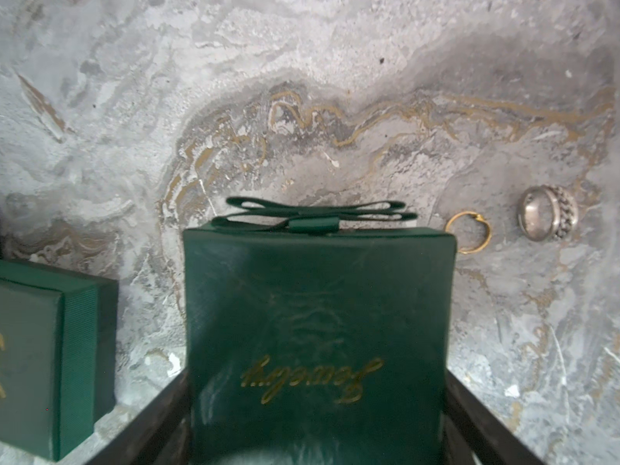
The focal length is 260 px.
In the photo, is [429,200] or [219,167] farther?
[219,167]

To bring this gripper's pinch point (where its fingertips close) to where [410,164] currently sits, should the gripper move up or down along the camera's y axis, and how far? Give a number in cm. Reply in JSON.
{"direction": "up", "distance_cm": 8.1}

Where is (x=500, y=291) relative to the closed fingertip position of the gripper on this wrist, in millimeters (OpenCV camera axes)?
(87, -23, 25)

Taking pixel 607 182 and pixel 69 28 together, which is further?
pixel 69 28

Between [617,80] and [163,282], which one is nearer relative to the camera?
[617,80]

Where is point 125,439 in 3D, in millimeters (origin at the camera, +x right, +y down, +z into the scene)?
(-44, 46, 64)

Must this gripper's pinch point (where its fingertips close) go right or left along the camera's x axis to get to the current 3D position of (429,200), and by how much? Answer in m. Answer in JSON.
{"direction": "right", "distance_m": 0.055}

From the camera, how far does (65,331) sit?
0.443ft

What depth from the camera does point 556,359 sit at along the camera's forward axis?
0.118 m

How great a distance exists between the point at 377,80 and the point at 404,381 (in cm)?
12.2

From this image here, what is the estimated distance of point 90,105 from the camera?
0.162 m

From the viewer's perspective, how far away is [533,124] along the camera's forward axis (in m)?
0.114

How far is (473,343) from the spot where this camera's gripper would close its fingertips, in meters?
0.082

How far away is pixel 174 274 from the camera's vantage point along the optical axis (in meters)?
0.157

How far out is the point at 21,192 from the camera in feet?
0.585

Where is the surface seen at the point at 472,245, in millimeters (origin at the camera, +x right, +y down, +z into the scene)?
(78, 6, 122)

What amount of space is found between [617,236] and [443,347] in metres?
0.102

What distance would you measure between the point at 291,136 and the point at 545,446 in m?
0.188

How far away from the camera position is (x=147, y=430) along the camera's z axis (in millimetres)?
65

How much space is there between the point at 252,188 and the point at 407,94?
0.091m

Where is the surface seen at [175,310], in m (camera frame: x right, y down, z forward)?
(-0.081, 0.044, 0.159)

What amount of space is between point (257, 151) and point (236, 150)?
0.042 feet

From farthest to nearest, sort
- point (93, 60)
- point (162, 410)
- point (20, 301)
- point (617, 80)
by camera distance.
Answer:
point (93, 60) > point (20, 301) > point (617, 80) > point (162, 410)

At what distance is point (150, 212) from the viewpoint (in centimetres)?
15.8

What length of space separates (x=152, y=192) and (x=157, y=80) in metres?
0.060

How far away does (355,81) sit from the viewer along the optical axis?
5.07 inches

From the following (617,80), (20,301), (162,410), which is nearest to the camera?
(162,410)
